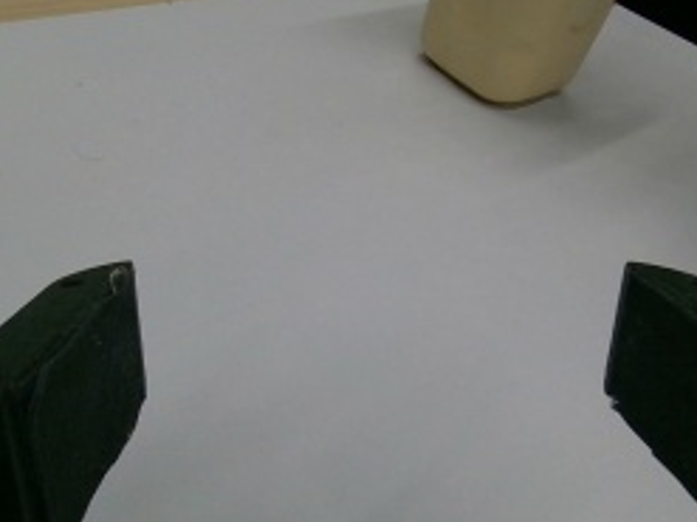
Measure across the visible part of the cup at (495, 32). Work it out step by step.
Real size ≈ 10.2 cm
Endpoints: (421, 32), (596, 32)
Size in pixels = 596 - 421 = 175 px
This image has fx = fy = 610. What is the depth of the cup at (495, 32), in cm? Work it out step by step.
Depth = focal length · real size / size in pixels = 610 · 10.2 / 175 = 35.6 cm
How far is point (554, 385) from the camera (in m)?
0.23
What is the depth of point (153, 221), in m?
0.24
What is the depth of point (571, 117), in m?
0.38
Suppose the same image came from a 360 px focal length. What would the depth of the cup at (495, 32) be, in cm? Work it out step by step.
Depth = focal length · real size / size in pixels = 360 · 10.2 / 175 = 21.0 cm
